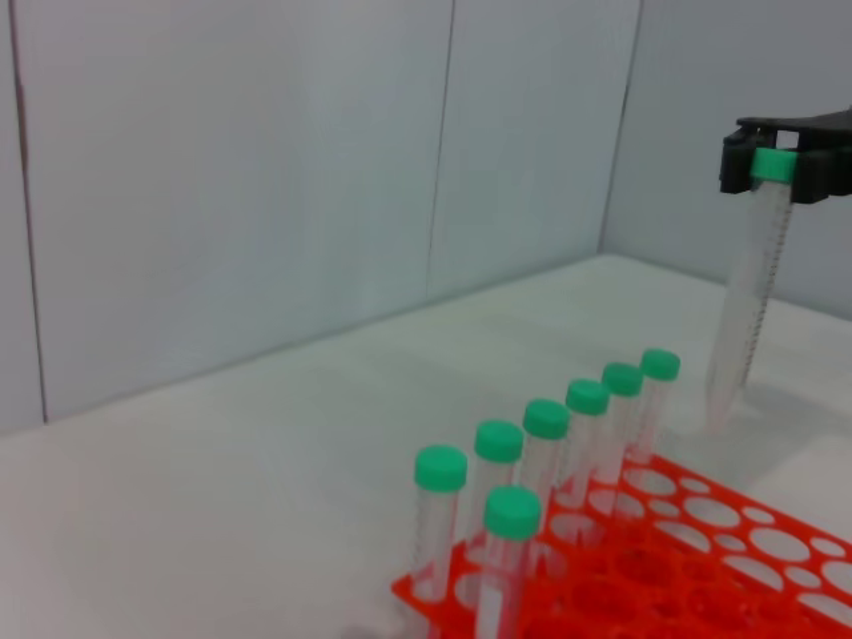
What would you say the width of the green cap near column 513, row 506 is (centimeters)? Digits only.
2.1

